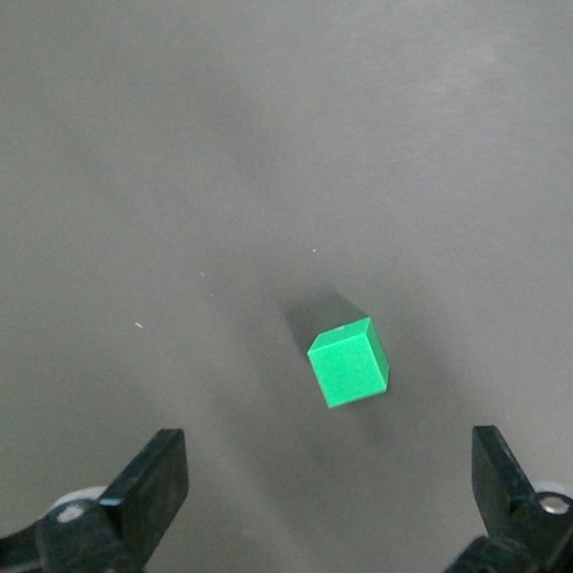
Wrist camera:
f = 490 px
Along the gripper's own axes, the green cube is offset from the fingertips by 0 cm right, 1 cm up and 11 cm forward.
